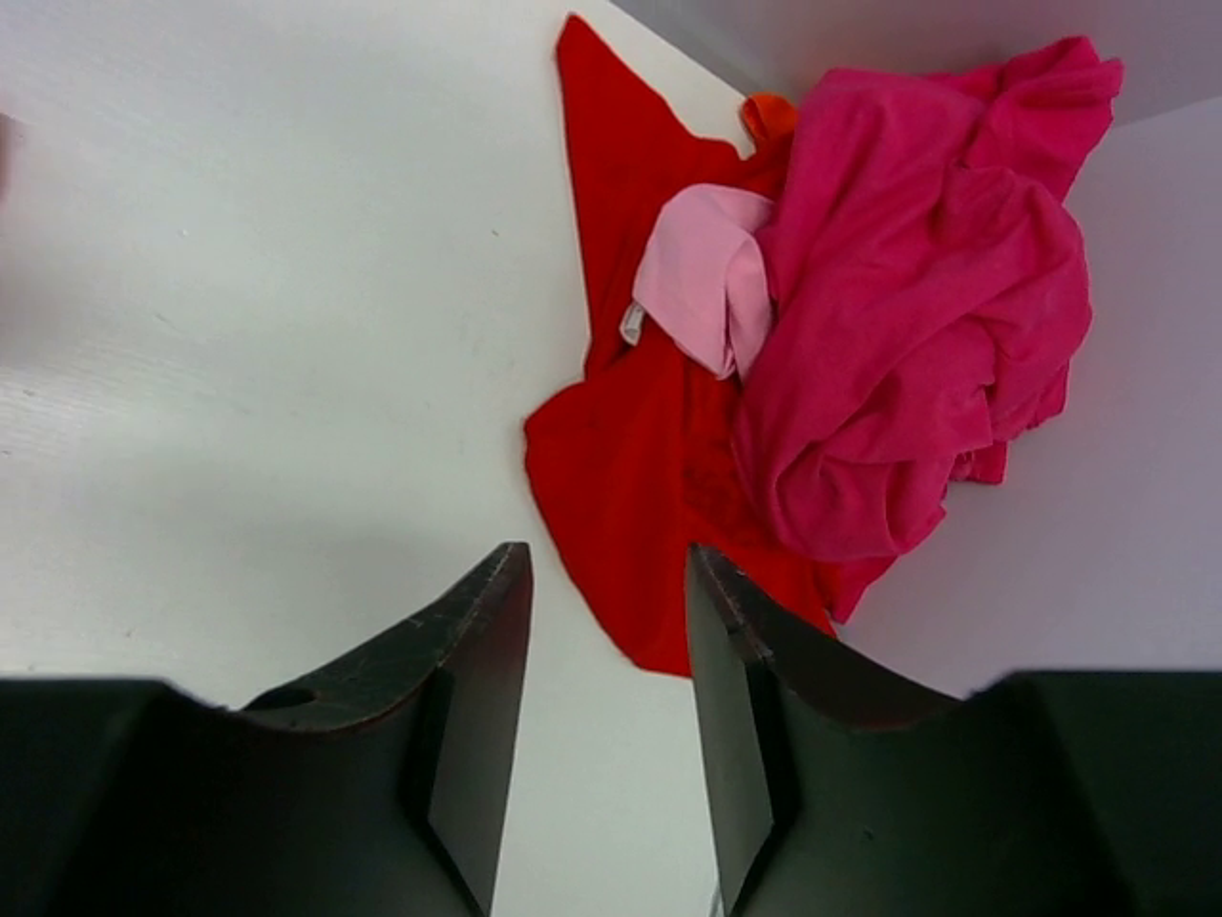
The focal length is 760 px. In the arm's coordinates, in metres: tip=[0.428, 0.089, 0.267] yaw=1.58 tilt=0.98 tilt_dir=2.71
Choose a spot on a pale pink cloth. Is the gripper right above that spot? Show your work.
Pale pink cloth: at (701, 281)
Where the gripper would land: (326, 495)
Offset right in the picture: about 0.173 m
Offset up in the picture: about 0.110 m
Picture right, in the arm's axes = (cos(yaw), sin(yaw)) = (cos(1.58), sin(1.58)) = (-0.009, 1.000)
Picture up, in the arm's axes = (-sin(yaw), cos(yaw)) = (-1.000, -0.009)
Move = offset right * picture right + offset up * picture up = 0.173 * (-0.009, 1.000) + 0.110 * (-1.000, -0.009) = (-0.112, 0.172) m
Target = tip + move = (0.428, 0.089) + (-0.112, 0.172) = (0.316, 0.261) m
Length of the move = sqrt((-0.112)^2 + 0.172^2) = 0.205 m
Lined up (within 0.02 m)? 0.205 >= 0.02, so no
